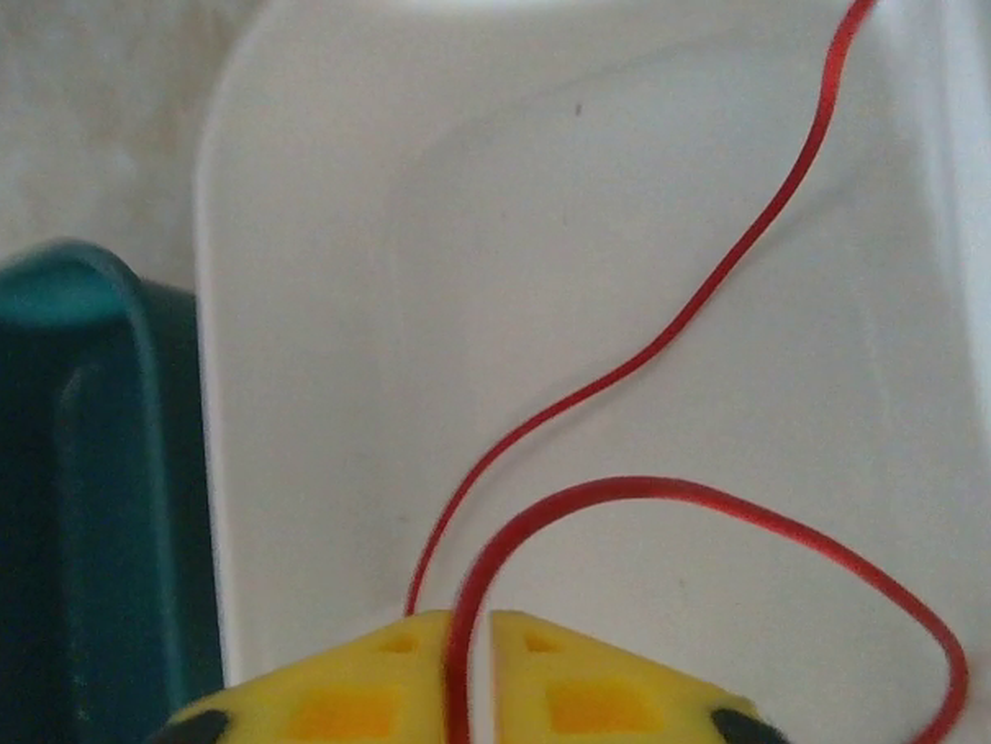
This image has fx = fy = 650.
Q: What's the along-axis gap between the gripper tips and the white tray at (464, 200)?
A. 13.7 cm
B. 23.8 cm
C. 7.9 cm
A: A
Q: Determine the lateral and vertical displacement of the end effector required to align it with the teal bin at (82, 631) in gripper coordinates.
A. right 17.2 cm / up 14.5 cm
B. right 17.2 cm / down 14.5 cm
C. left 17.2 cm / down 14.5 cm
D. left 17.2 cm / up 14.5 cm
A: C
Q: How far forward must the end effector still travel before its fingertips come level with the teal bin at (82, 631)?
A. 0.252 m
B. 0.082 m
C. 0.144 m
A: C
